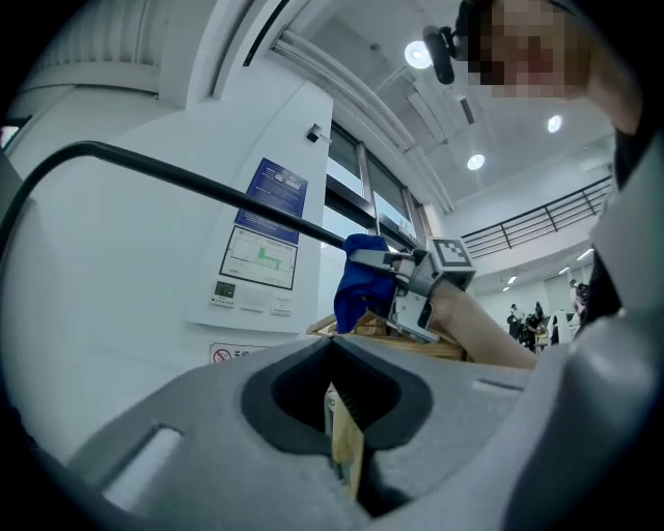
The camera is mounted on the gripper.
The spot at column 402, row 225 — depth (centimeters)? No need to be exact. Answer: 227 centimeters from the camera.
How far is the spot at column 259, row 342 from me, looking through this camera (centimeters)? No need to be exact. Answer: The camera is 55 centimeters from the spot at column 259, row 342.
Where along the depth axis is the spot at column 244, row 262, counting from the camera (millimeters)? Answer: Estimated at 559 millimeters.
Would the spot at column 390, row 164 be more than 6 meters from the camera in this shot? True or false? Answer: false
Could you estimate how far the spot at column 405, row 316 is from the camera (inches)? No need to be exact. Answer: Close to 7 inches.
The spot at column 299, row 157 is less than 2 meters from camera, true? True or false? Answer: true
